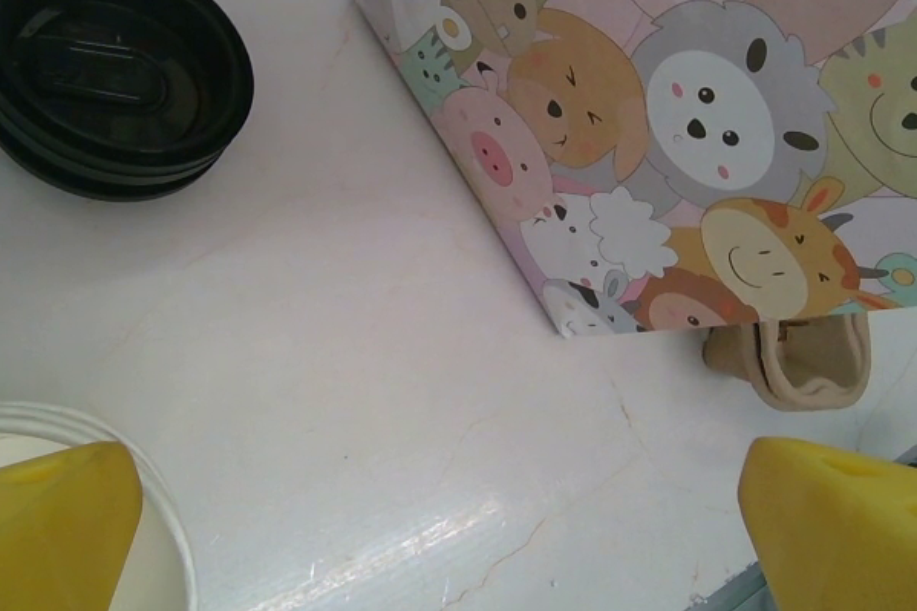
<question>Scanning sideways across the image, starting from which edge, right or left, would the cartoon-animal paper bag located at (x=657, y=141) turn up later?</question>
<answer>left</answer>
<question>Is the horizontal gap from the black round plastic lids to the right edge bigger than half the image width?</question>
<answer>yes</answer>
